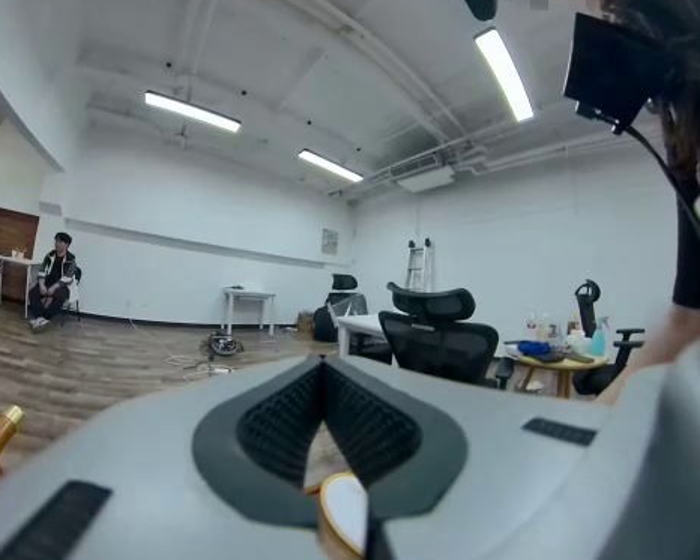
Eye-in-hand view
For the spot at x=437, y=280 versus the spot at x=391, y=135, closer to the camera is the spot at x=391, y=135.
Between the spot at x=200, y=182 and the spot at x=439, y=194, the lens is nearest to the spot at x=200, y=182.
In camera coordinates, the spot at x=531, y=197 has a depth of 2.8 m.
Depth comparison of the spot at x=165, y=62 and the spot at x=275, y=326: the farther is the spot at x=275, y=326.
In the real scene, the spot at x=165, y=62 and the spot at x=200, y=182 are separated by 2.0 m, point to point.
